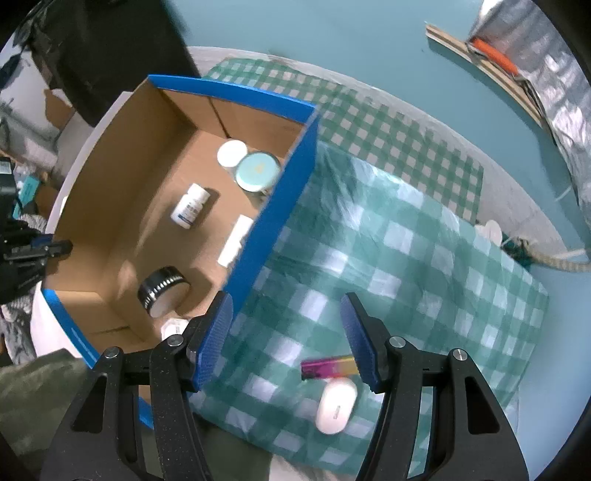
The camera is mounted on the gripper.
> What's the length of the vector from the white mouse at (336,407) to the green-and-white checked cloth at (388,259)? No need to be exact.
roughly 173mm
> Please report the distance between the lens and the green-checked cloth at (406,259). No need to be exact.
roughly 236mm
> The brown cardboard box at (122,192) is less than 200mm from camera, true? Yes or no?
no
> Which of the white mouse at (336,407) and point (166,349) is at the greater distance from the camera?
the white mouse at (336,407)
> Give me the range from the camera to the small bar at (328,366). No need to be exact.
roughly 211mm
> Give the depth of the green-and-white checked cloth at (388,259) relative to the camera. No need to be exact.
roughly 237mm
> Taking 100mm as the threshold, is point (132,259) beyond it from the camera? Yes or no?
yes
